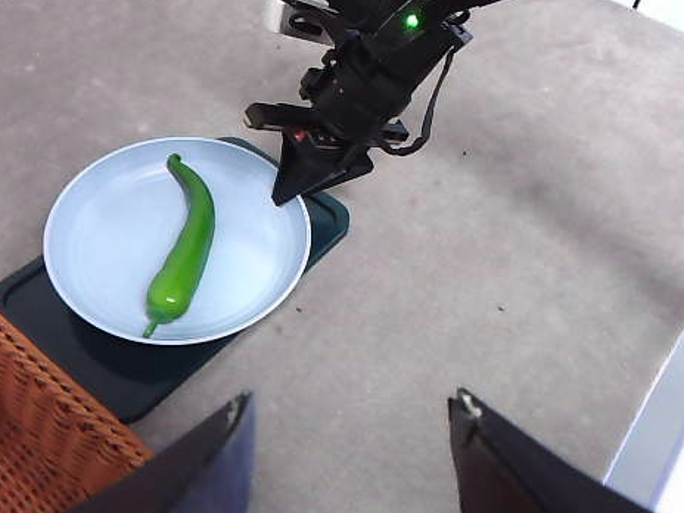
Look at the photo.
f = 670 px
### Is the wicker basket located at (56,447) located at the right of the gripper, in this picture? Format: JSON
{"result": false}

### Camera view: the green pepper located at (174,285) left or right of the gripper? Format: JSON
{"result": "left"}

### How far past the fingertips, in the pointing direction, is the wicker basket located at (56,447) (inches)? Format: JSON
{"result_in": 9.6}

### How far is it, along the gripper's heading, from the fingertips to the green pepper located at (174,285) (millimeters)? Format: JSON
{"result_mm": 359}

